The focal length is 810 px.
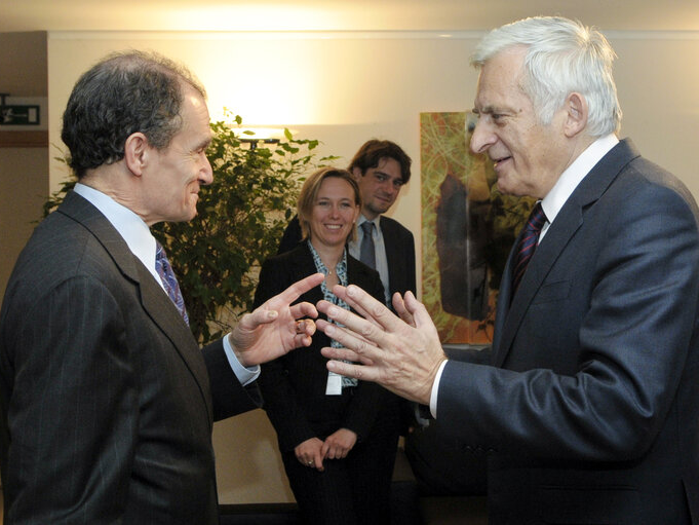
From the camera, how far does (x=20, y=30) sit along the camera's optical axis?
5540mm

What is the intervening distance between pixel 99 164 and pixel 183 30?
13.6 feet

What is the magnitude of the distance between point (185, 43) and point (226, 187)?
1.53 m

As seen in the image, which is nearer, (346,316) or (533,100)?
(346,316)

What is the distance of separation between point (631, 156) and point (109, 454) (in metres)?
1.22

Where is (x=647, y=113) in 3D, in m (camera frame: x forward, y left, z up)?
(5.69, -2.09, 1.05)

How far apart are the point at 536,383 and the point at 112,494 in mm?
801

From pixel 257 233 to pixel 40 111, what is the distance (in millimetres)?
4312

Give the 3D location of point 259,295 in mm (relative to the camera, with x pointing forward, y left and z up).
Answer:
(3786, 422, -154)

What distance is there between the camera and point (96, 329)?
1.41 meters

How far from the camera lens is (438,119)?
222 inches

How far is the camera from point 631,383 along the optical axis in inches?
58.6

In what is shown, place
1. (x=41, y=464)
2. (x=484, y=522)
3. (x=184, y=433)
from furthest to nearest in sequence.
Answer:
(x=484, y=522), (x=184, y=433), (x=41, y=464)

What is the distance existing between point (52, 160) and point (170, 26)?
4.79ft

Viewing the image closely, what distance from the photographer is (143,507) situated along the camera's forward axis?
152 cm

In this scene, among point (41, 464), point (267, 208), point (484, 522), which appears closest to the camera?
point (41, 464)

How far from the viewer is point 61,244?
1.50 metres

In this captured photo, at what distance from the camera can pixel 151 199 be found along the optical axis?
1.78 metres

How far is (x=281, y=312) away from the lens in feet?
7.12

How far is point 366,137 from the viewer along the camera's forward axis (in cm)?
564

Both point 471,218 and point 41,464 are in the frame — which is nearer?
point 41,464

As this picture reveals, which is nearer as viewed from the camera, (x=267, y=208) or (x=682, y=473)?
(x=682, y=473)

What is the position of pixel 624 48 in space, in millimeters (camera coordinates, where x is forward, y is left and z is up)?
(5686, -1929, 1497)
